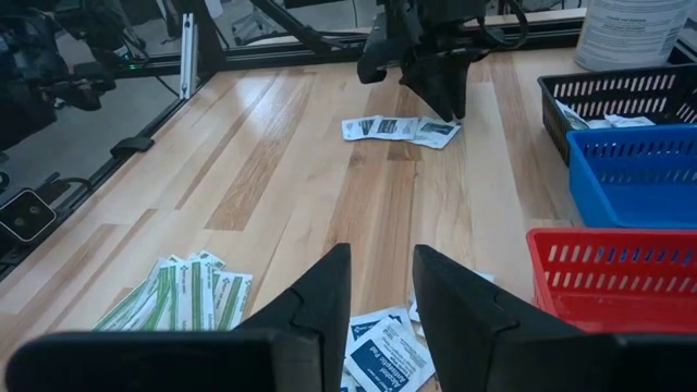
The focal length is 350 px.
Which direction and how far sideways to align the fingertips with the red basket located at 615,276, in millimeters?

168 millimeters right

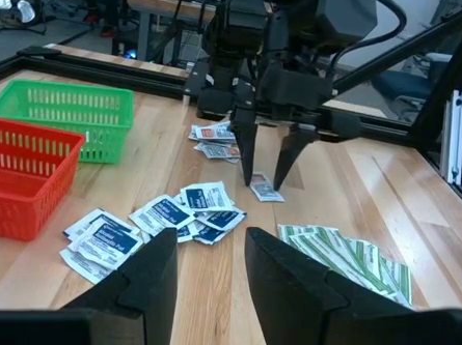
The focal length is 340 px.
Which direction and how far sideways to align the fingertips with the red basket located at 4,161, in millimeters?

200 millimeters left

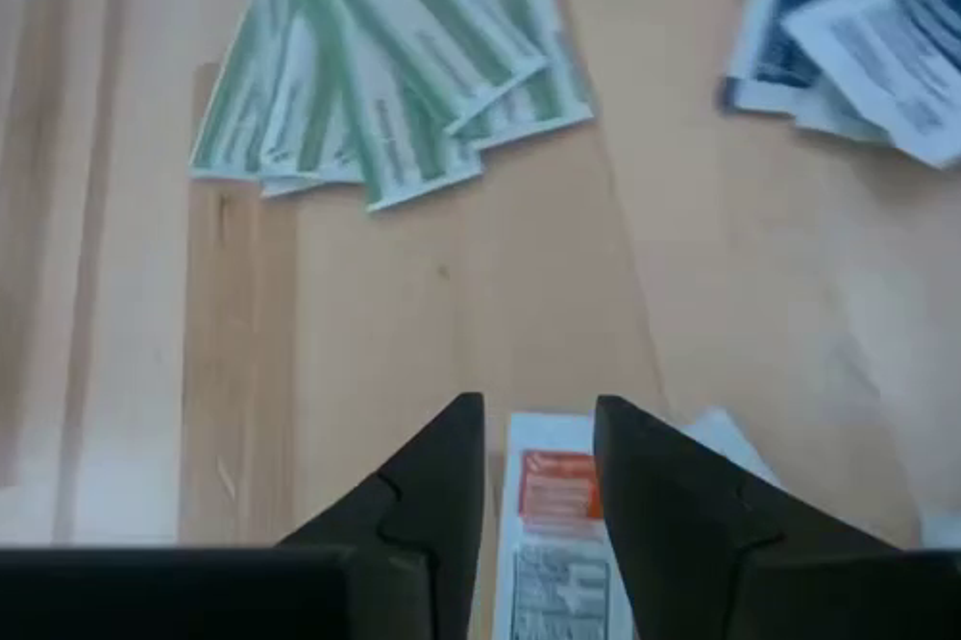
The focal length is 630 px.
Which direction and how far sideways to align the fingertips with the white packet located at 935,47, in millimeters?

96 millimeters right

